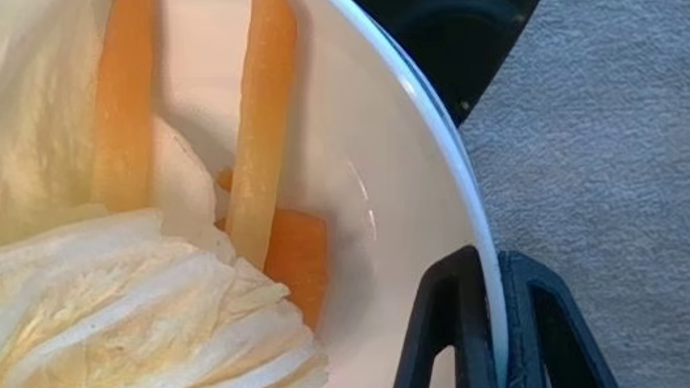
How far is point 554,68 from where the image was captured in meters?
0.720

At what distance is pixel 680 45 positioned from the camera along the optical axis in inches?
27.09

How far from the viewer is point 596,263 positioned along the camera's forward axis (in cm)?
75.9

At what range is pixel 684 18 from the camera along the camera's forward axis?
68.3cm

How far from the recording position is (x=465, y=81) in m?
0.327

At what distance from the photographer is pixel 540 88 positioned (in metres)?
0.726

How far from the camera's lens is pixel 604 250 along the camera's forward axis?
0.755m
